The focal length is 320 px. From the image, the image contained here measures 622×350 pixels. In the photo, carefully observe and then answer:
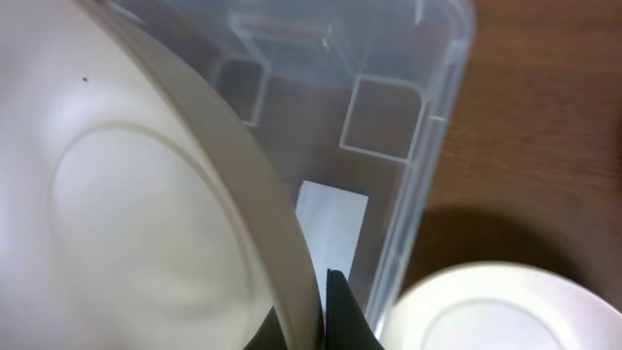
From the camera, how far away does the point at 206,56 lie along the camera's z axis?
39.0cm

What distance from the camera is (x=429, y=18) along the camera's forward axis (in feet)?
1.018

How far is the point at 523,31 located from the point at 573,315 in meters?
0.247

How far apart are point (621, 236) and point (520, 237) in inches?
2.79

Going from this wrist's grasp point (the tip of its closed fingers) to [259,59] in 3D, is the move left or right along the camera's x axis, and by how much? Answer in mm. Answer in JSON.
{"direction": "left", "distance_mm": 57}

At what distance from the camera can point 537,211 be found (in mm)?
274

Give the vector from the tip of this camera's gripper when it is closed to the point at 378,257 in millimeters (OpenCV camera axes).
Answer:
(70, 47, 217)

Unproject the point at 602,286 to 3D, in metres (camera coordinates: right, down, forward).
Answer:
(0.242, 0.092, 0.258)

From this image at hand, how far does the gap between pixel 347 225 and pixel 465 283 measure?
0.116m

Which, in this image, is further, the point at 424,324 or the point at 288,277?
the point at 424,324

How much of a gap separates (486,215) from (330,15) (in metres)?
0.257

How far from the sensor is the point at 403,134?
1.023 feet

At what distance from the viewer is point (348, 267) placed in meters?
0.320

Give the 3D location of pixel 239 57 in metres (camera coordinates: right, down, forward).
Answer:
(-0.081, -0.138, 0.374)

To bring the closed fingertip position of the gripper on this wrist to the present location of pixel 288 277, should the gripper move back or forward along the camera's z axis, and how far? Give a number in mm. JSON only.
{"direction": "back", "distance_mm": 19}

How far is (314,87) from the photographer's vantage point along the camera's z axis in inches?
13.39

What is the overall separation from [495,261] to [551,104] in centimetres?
14.7

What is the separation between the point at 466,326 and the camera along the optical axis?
0.282 metres

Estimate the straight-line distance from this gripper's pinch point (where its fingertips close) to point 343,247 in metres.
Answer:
0.233

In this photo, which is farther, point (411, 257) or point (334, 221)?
point (334, 221)

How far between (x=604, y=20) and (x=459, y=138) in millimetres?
149

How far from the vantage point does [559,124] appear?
0.272 metres

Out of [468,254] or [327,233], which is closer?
[468,254]

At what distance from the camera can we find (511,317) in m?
0.272

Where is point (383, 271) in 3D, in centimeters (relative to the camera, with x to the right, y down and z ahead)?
(7.4, 9.6, 31.0)
